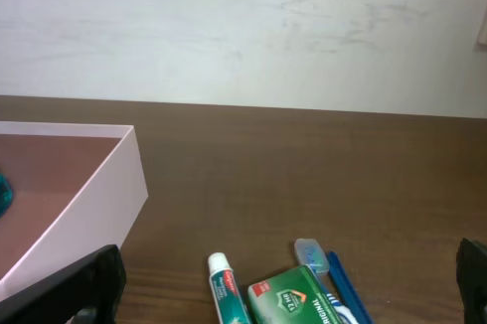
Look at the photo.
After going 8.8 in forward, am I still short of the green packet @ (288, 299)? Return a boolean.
false

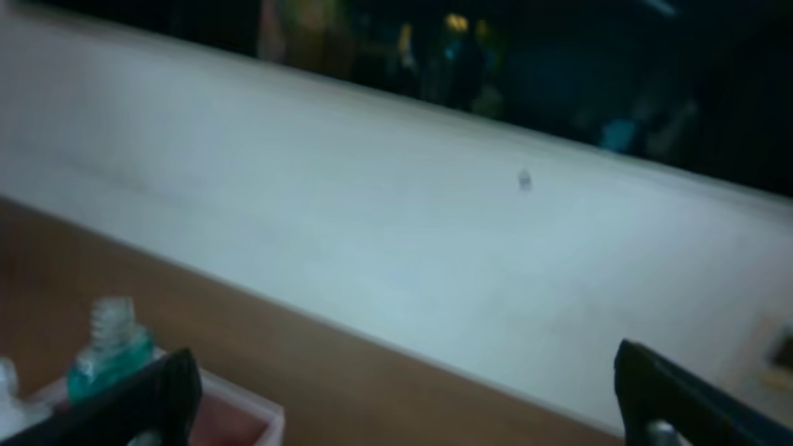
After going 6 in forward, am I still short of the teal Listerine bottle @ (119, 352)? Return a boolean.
true

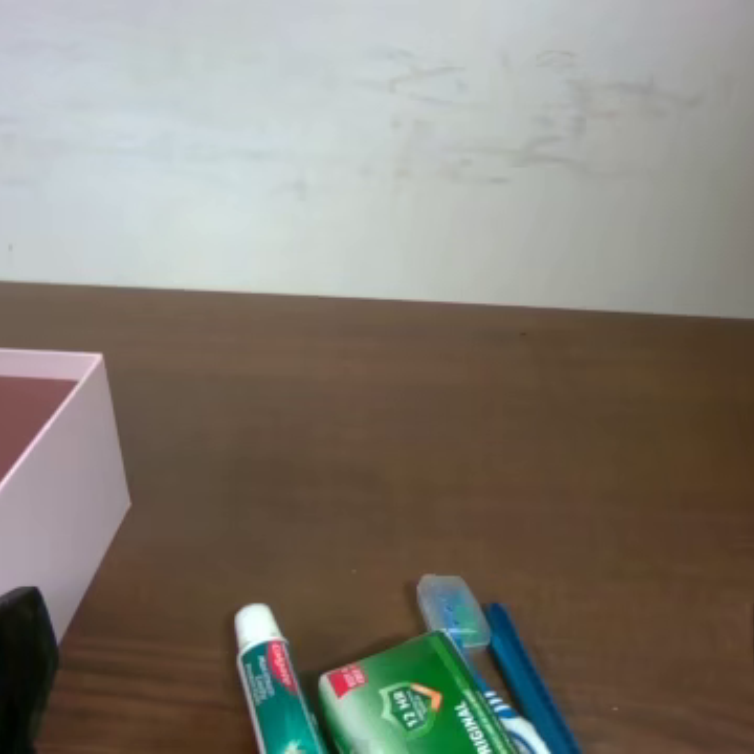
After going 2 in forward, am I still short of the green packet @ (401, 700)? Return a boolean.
true

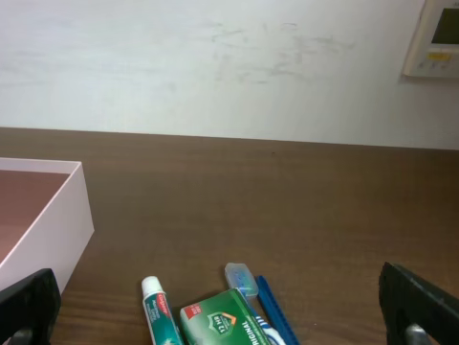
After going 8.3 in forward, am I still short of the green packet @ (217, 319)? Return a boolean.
false

